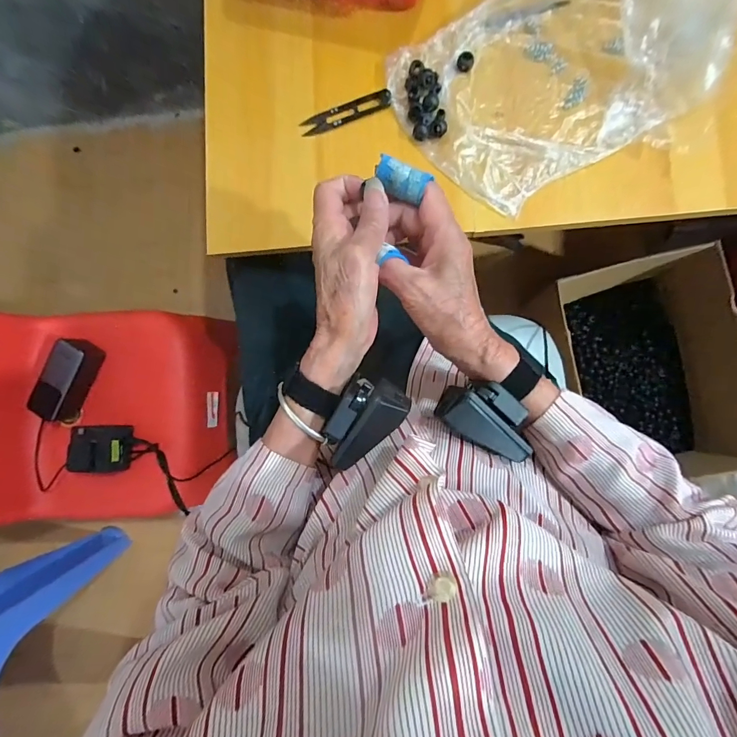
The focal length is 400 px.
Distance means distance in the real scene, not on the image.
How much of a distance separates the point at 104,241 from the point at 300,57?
823 mm

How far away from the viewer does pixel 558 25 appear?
41.8 cm

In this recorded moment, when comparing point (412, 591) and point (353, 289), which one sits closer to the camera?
point (412, 591)

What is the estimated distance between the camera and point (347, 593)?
19.6 cm

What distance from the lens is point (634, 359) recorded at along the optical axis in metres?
0.769

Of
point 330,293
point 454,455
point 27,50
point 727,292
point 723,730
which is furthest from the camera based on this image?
point 27,50

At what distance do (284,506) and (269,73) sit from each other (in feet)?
1.553

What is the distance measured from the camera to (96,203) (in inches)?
39.87

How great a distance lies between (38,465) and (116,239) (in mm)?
624

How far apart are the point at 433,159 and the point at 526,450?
1.058 ft

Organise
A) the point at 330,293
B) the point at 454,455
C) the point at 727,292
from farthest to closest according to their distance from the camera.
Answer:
the point at 727,292 > the point at 454,455 > the point at 330,293

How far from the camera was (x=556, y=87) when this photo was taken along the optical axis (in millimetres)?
416

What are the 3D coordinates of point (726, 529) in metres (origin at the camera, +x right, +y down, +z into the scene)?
(0.221, 0.100, 0.246)

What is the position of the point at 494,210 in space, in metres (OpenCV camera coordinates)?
(0.132, -0.165, 0.415)

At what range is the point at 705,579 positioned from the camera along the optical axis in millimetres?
212

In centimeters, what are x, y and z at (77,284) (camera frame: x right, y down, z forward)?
(-73.9, -21.4, 101.1)

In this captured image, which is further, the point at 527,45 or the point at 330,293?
the point at 527,45

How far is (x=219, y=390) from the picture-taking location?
0.708 metres

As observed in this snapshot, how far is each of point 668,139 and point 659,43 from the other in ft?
0.273

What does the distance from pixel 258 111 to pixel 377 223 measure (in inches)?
11.86

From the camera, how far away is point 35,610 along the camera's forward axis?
2.361 feet

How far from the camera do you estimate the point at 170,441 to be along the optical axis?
65.3cm

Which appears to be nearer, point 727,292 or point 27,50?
point 727,292
